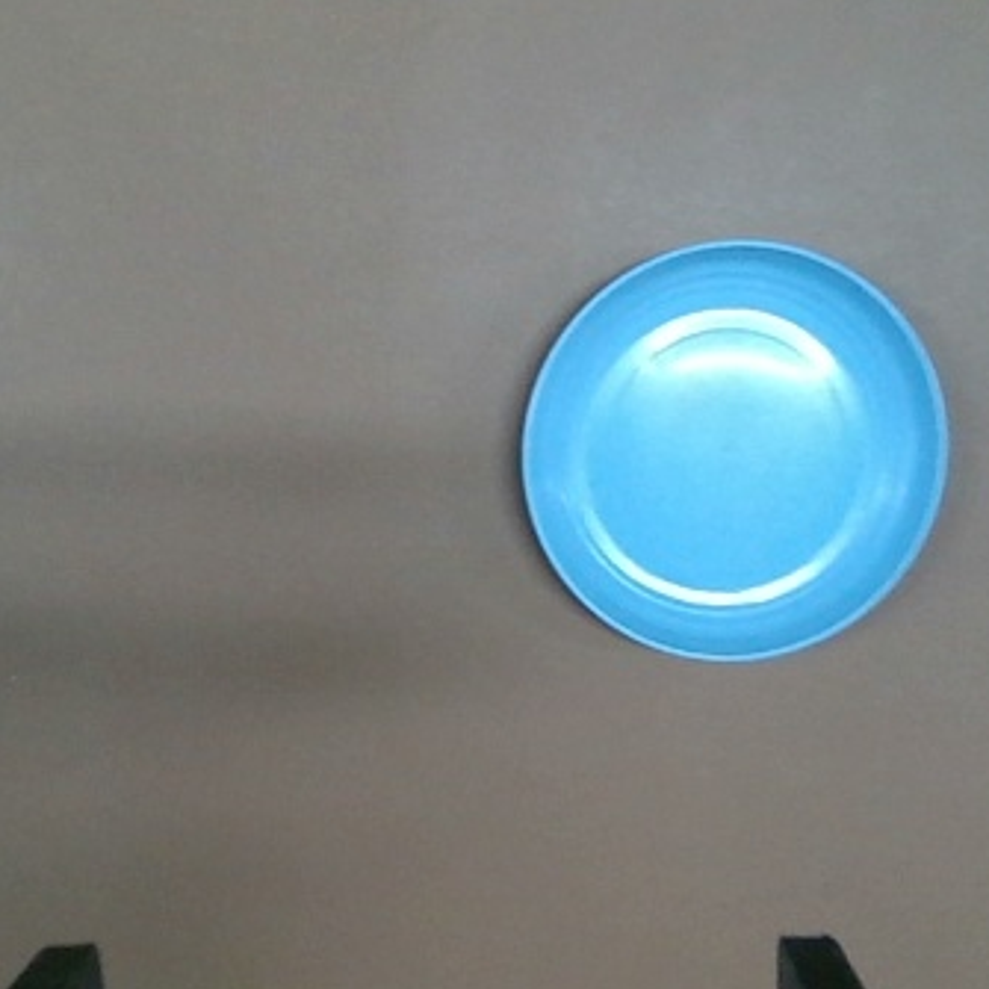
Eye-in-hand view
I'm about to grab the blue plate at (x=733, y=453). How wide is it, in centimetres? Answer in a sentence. The blue plate at (x=733, y=453) measures 19.8 centimetres across.
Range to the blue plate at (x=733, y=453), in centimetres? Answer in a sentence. The camera sees the blue plate at (x=733, y=453) at a depth of 55.6 centimetres.
